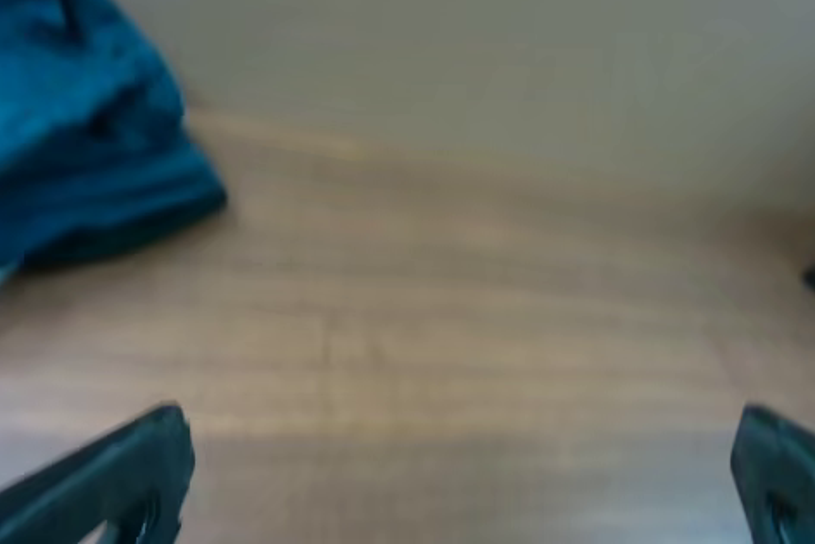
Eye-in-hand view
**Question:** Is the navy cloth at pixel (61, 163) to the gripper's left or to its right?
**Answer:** left

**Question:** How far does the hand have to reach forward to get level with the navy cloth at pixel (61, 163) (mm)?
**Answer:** 244

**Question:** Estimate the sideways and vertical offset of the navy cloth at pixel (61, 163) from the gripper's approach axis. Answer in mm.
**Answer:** left: 242; down: 35

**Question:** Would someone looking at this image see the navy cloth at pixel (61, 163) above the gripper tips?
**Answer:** yes

